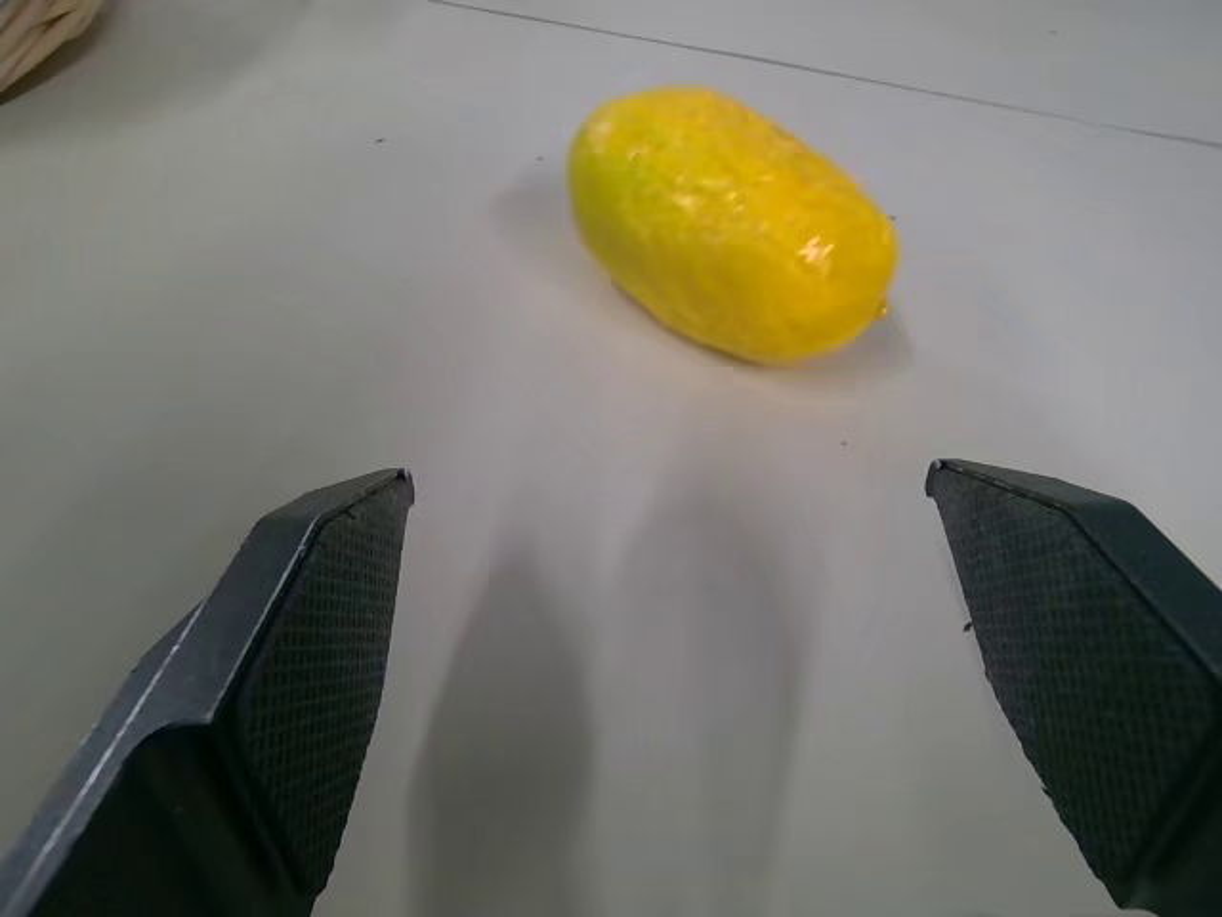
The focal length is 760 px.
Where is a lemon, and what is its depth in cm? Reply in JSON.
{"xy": [730, 224], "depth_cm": 14.7}
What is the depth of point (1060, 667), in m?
0.074
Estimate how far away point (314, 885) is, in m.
0.067
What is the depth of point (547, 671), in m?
0.116
